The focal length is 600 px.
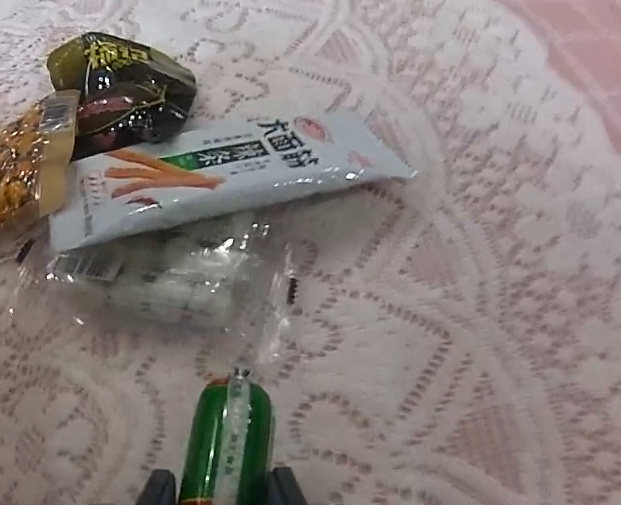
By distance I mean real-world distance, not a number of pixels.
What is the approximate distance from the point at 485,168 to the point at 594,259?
6.1 cm

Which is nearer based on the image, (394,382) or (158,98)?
(394,382)

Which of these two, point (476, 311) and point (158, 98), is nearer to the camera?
point (476, 311)

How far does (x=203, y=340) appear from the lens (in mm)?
217

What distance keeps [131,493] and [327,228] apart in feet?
0.411

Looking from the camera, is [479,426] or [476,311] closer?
[479,426]

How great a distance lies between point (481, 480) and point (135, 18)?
12.82 inches

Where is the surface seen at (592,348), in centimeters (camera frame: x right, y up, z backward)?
(10.6, -3.2, -20.6)

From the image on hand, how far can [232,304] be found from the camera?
212 mm

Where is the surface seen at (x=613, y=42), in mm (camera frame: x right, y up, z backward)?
(182, 129, -313)

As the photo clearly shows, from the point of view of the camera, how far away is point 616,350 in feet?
0.670

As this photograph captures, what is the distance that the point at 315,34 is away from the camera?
1.061 feet

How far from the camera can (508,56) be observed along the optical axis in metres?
0.304

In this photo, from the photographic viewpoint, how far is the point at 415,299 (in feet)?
0.728

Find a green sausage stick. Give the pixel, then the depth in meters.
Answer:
(224, 483), 0.128 meters

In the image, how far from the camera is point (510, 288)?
0.723 ft

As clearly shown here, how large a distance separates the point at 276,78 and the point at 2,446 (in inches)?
8.50

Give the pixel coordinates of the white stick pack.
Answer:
(232,177)

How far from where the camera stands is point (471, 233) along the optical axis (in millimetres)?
237
